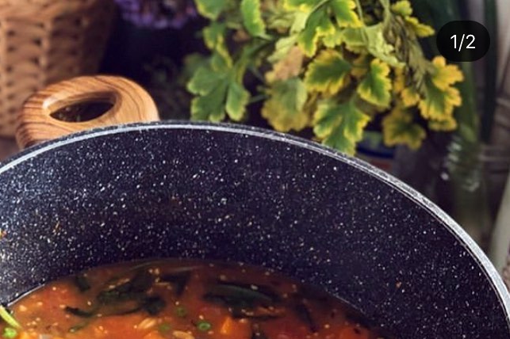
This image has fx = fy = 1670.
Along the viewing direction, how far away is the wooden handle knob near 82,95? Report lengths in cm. Approximately 85.7 cm.
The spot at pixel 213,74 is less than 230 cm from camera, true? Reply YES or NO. YES.
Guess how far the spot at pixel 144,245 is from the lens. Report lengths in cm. Approximately 90.1 cm.
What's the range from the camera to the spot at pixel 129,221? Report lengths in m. Approximately 0.887 m.
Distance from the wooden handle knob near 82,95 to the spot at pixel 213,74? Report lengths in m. Approximately 0.117 m.
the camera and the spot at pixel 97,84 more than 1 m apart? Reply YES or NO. NO.
